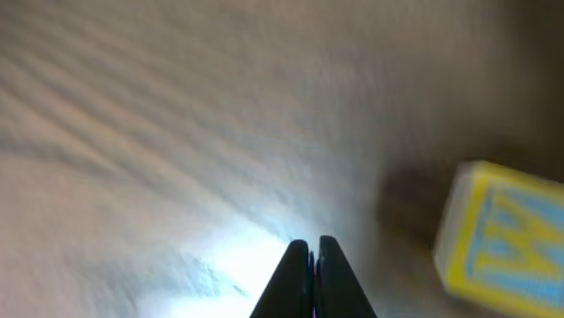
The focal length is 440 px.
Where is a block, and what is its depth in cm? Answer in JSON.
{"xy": [518, 240], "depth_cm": 10.2}
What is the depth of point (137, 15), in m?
0.17
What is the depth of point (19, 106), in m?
0.17
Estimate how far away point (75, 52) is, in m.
0.17
